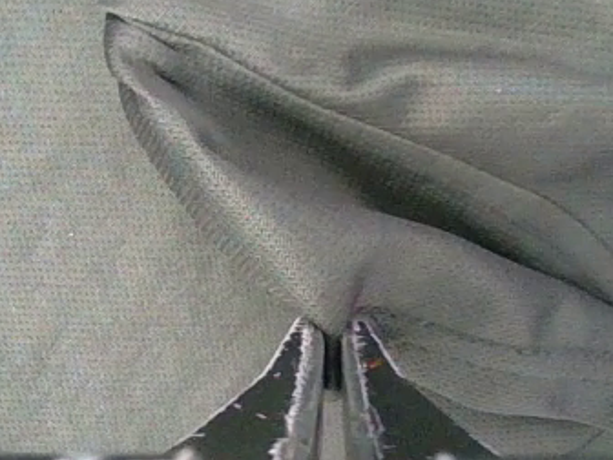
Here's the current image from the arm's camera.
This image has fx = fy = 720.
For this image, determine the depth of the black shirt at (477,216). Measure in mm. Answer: Depth: 153 millimetres.
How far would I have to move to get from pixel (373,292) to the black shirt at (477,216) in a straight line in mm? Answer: Just about 29 millimetres.
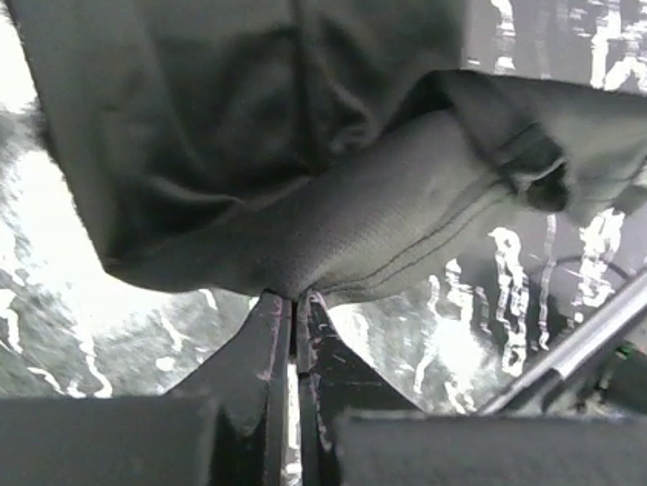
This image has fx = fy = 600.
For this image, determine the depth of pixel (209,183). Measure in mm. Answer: Depth: 261 millimetres.
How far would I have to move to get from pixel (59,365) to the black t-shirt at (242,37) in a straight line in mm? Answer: Just about 157 millimetres.
